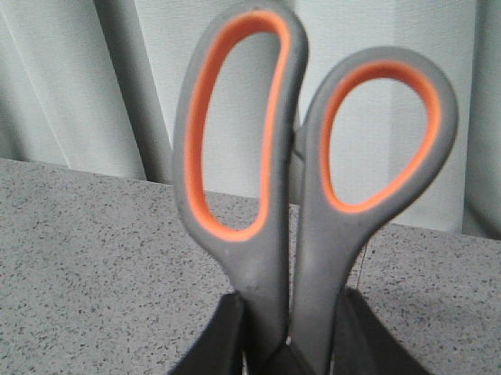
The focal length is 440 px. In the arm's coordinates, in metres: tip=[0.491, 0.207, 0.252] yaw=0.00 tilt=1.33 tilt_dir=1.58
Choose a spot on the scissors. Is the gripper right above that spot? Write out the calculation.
Scissors: at (290, 349)
Spot straight below the gripper: (296, 343)
Error right in the picture ≈ -0.002 m
Error up in the picture ≈ 0.000 m
Picture right, in the arm's axes = (cos(yaw), sin(yaw)) = (cos(0.00), sin(0.00)) = (1.000, 0.000)
Picture up, in the arm's axes = (-sin(yaw), cos(yaw)) = (0.000, 1.000)
Move = error right · picture right + error up · picture up = -0.002 · (1.000, 0.000) + 0.000 · (0.000, 1.000) = (-0.002, 0.000) m
New position = tip + move = (0.491, 0.207) + (-0.002, 0.000) = (0.489, 0.207) m
Length of the move = √((-0.002)² + 0.000²) = 0.002 m
Lined up (within 0.02 m)? 0.002 < 0.02, so yes
